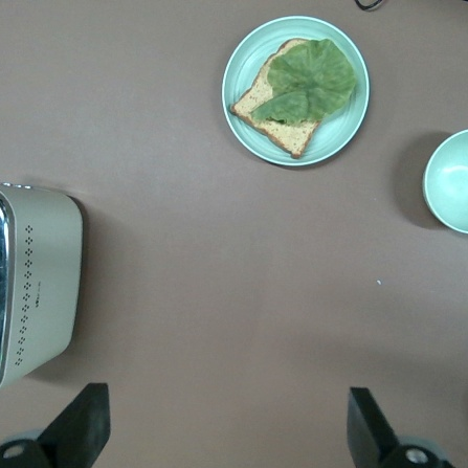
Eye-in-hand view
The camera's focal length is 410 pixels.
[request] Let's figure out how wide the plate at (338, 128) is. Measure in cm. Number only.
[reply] 20.2
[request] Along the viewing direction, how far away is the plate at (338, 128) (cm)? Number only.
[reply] 56.5
